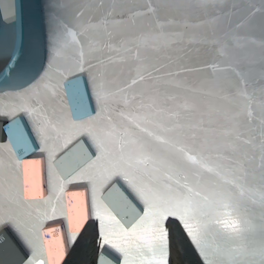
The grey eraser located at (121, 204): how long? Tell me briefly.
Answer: The estimate for the length of the grey eraser located at (121, 204) is 0.047 metres.
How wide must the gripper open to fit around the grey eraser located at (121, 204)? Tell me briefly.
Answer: To grasp the grey eraser located at (121, 204), the gripper must open about 0.029 metres.
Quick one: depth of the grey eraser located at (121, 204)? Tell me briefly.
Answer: The grey eraser located at (121, 204) is at a depth of 0.235 metres.
